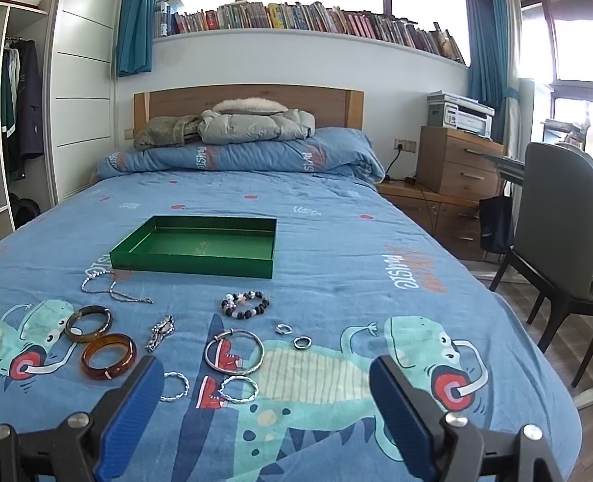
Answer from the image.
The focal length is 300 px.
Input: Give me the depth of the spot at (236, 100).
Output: Its depth is about 159.4 cm.
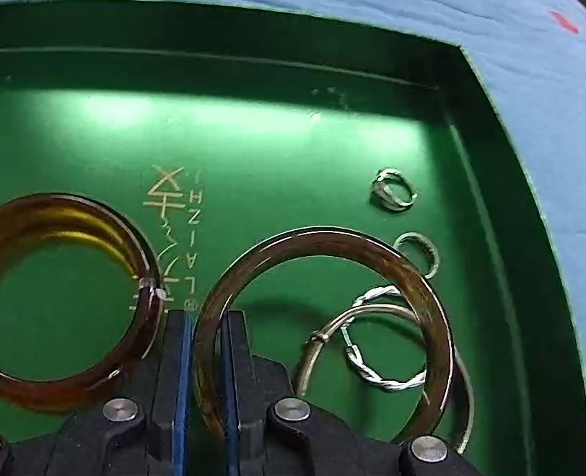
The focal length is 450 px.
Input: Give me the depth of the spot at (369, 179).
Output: Its depth is about 19.7 cm.
